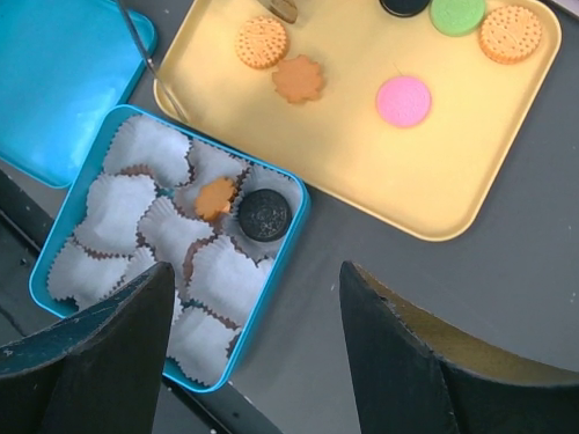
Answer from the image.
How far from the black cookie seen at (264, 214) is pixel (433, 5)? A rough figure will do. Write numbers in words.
two hundred twenty-seven millimetres
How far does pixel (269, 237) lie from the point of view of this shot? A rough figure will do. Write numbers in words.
three hundred seventy-nine millimetres
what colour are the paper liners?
white
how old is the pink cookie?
Can't tell its age from the photo.
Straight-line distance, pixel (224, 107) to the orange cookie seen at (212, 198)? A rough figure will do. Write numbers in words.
eighty-eight millimetres
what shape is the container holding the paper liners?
It's a rectangle with rounded corners.
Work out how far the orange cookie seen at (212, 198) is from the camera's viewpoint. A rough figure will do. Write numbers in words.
three hundred seventy-eight millimetres
